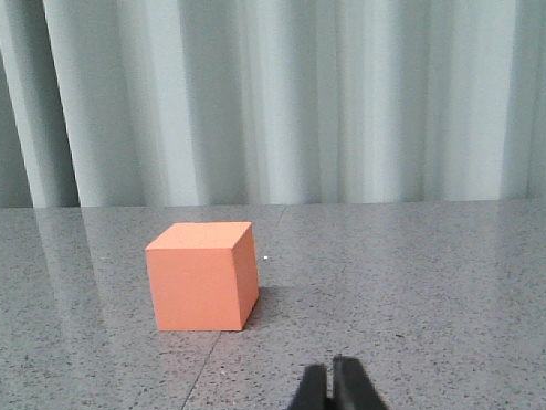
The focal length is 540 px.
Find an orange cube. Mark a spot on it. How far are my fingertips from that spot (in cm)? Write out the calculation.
Where the fingertips would meet: at (337, 401), depth ≈ 11.7 cm
Orange cube: at (200, 275), depth ≈ 37.0 cm
Ahead = object depth − fingertip depth = 37.0 − 11.7 = 25.3 cm
Right of the fingertips ≈ -8.7 cm
Down from the fingertips ≈ -1.6 cm
Straight-line distance = √(ahead² + right² + down²) = √(25.3² + (-8.7)² + (-1.6)²) = 26.8 cm
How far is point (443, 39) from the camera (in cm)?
65.3
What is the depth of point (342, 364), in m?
0.112
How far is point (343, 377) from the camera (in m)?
0.103
